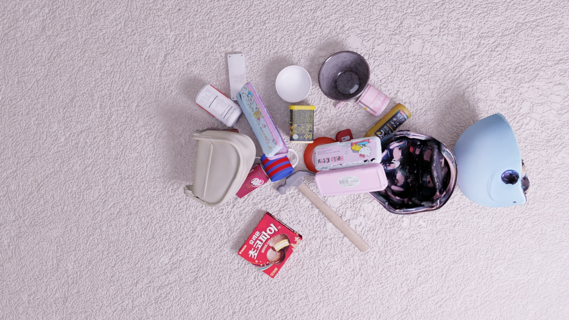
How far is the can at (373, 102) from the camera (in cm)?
117.3
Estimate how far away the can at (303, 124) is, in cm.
115.7
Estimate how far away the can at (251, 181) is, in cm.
121.1
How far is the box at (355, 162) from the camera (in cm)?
112.6
